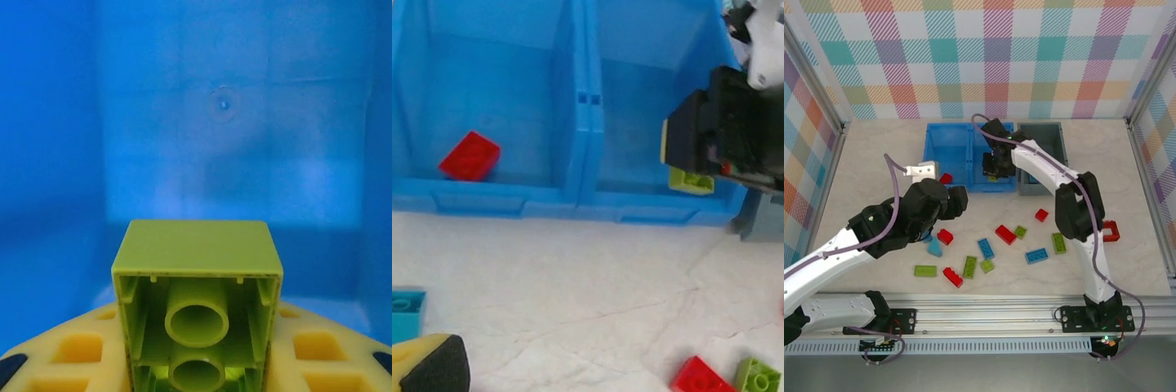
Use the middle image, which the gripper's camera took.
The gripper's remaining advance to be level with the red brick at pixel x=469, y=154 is 29.7 cm.
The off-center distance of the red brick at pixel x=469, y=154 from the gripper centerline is 14.6 cm to the left.
